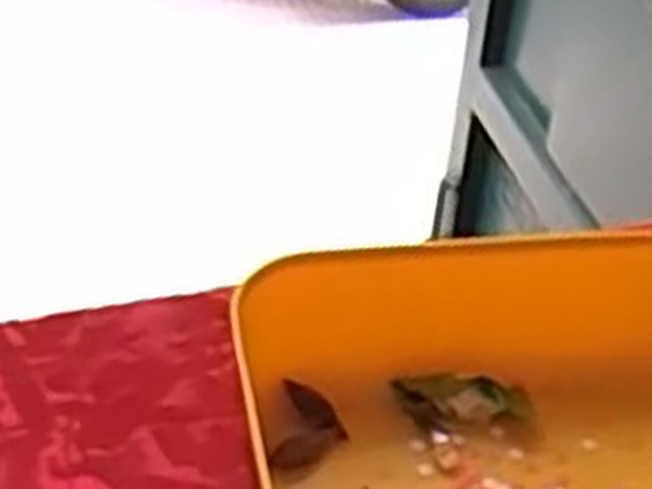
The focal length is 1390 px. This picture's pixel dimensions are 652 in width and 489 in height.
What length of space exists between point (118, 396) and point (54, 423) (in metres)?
0.03

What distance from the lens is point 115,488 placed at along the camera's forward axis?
459mm

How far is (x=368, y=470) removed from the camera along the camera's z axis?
1.533ft

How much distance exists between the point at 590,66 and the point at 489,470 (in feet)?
2.56

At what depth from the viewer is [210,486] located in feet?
1.52

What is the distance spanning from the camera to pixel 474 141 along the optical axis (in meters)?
1.51

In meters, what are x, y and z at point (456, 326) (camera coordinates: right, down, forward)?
(0.046, 0.029, 0.494)

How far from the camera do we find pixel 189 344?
51.8 centimetres

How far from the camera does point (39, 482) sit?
0.46 m

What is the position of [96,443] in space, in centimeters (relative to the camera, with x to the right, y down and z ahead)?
(-7.9, 6.8, 47.3)

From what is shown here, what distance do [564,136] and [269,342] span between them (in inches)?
31.44

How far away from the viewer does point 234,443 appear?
0.48 metres

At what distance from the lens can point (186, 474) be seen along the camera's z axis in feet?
1.53

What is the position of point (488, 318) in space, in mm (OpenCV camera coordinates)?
(57, 26, 494)

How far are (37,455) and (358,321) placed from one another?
11.9 cm

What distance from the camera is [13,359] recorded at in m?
0.51

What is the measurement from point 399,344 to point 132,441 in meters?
0.10
